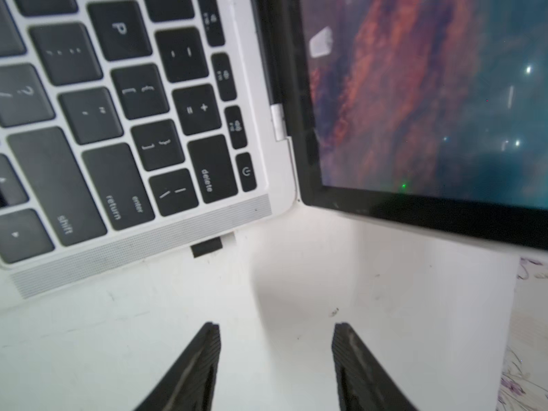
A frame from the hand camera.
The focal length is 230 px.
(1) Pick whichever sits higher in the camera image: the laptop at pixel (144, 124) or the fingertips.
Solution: The laptop at pixel (144, 124).
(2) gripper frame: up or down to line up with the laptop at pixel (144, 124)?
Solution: Up.
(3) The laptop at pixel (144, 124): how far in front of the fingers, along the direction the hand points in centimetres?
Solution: 3.3 centimetres.
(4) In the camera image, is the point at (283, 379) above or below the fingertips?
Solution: Below.
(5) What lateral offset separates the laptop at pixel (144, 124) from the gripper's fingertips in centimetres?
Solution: 5.2 centimetres to the left.
